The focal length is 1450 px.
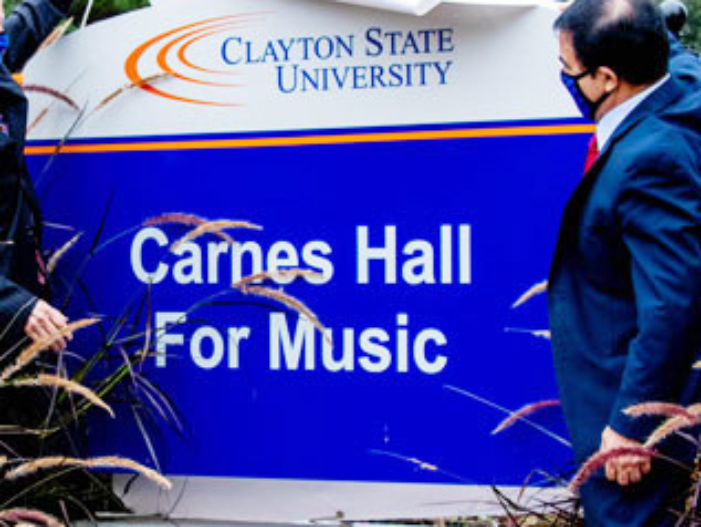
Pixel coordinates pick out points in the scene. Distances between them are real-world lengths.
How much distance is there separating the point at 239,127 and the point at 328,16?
0.43 metres

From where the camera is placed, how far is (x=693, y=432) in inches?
125

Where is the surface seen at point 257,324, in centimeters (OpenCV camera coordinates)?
(-28, 18, 439)

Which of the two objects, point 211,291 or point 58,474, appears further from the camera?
point 211,291

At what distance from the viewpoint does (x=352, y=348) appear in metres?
4.33

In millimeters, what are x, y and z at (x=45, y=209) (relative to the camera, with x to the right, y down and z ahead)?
(-979, -173, 4581)

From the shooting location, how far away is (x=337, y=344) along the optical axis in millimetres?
4340

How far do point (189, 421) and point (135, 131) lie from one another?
3.01ft

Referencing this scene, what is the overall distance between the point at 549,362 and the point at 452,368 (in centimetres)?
28

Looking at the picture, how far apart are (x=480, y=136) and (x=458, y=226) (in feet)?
0.90

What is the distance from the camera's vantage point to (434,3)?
13.7ft

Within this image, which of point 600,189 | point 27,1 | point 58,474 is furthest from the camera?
point 27,1

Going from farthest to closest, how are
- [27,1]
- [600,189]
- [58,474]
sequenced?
[27,1], [58,474], [600,189]

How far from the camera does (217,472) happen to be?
14.5 ft

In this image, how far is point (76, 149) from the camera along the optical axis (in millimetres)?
4574

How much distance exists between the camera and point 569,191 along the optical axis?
13.7ft

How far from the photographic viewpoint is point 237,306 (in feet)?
14.4

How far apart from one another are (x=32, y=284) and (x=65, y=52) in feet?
2.97

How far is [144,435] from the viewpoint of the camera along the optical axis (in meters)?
4.17

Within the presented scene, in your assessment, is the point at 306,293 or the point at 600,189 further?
the point at 306,293

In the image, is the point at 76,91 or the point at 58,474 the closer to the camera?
the point at 58,474

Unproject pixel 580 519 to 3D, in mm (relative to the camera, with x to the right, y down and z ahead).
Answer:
(542, 606, 3547)

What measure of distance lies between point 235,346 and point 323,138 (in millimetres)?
686
